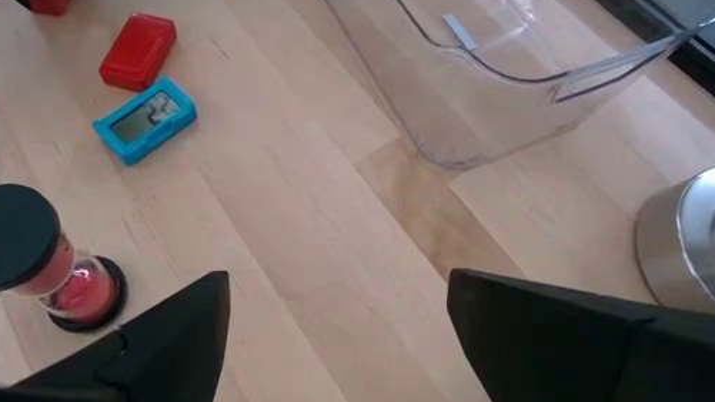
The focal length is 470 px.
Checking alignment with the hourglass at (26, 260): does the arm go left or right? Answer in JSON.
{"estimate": "left"}
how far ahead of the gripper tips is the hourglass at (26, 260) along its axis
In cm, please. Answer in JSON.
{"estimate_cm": 7.1}
